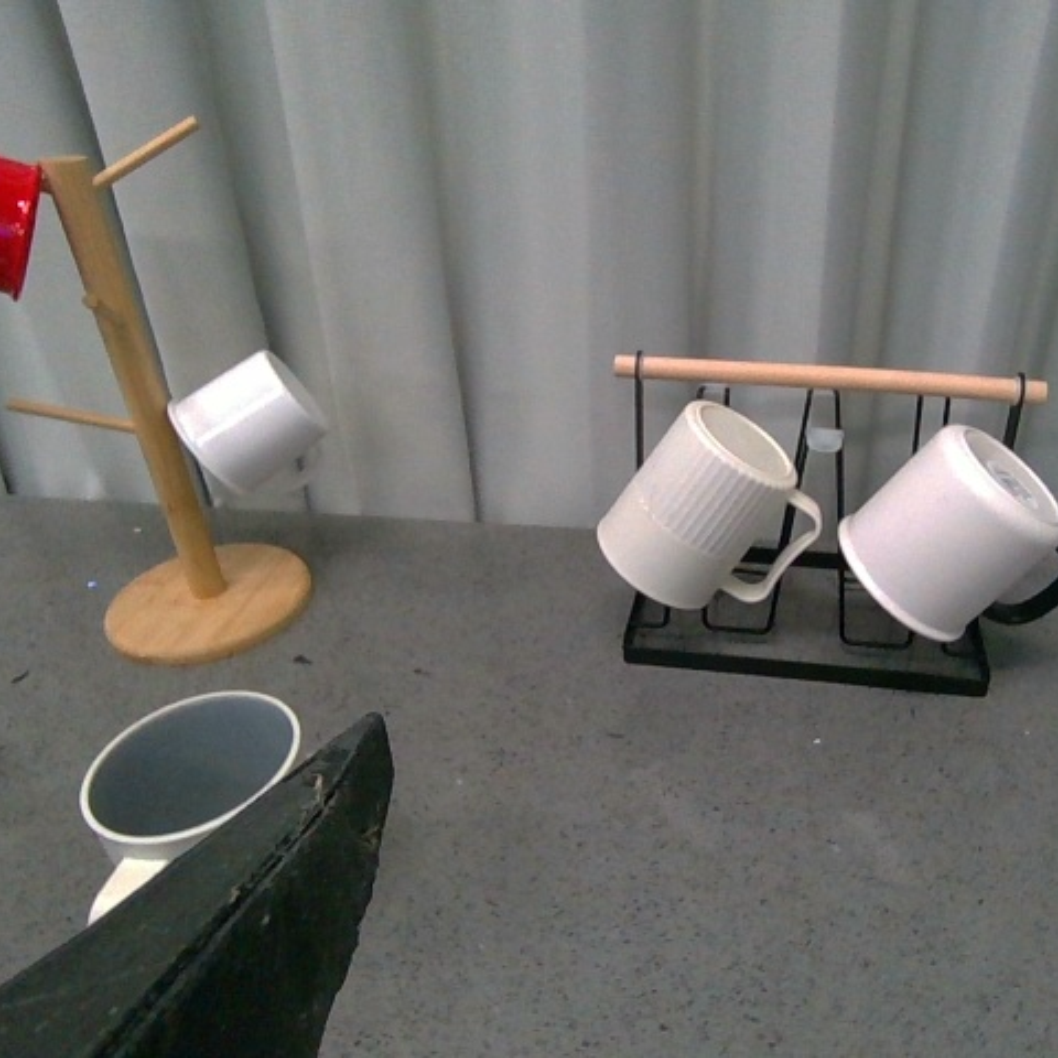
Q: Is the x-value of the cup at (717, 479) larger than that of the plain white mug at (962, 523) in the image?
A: no
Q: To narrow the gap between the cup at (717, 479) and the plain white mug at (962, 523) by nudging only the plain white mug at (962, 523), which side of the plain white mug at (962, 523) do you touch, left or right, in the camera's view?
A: right
